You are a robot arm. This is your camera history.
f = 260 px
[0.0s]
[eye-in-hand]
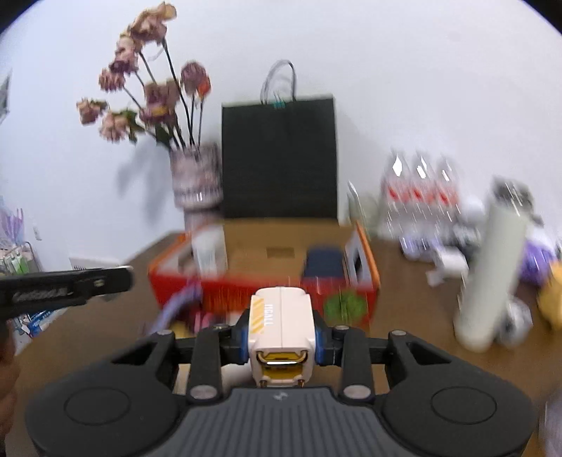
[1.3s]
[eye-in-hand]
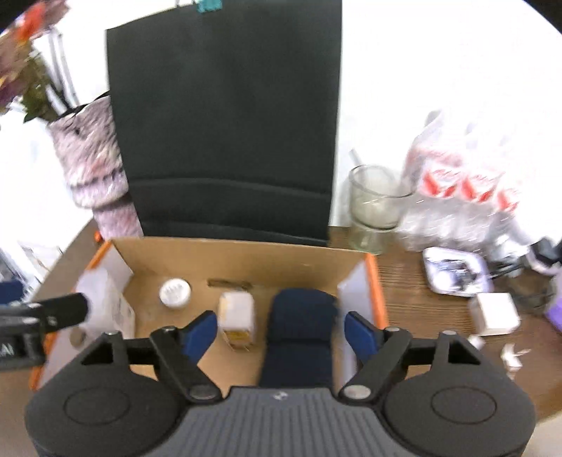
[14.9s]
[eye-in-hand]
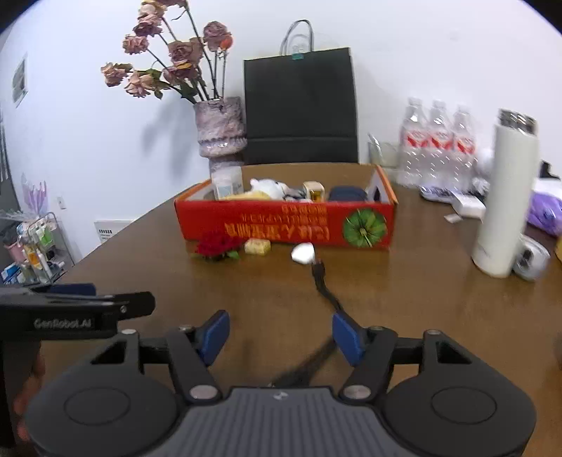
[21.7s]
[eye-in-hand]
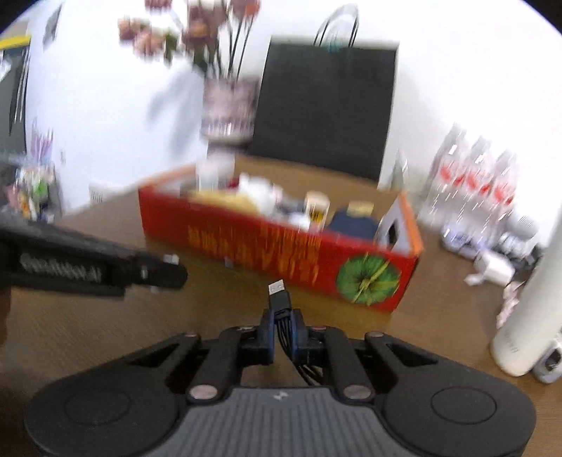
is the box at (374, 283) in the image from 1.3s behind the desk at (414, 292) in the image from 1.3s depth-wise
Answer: No.
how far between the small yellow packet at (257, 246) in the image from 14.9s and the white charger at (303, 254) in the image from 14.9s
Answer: 6.8 cm.
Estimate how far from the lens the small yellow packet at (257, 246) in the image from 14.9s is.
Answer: 35.9 cm.
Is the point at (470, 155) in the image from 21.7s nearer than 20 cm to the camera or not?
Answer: No.
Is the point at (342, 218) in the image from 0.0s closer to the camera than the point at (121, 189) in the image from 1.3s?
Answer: No.
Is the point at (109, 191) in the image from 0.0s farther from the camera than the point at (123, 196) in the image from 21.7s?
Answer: Yes.
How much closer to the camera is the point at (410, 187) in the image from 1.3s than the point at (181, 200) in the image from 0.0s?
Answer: 26.8 cm.
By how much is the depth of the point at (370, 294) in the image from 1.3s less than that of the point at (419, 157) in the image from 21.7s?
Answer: 23.3 cm.
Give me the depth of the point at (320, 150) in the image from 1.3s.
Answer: 21.7 cm.
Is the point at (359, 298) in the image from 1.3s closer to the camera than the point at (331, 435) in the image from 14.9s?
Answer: No.
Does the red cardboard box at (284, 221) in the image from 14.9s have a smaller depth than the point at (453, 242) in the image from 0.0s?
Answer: Yes.
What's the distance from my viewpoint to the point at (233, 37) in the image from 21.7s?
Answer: 36.9 cm.
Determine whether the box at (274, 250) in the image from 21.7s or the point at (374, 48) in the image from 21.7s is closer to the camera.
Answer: The box at (274, 250) in the image from 21.7s.
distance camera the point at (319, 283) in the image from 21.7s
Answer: 25.3 cm.
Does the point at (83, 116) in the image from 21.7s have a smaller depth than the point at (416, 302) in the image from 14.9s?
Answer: No.
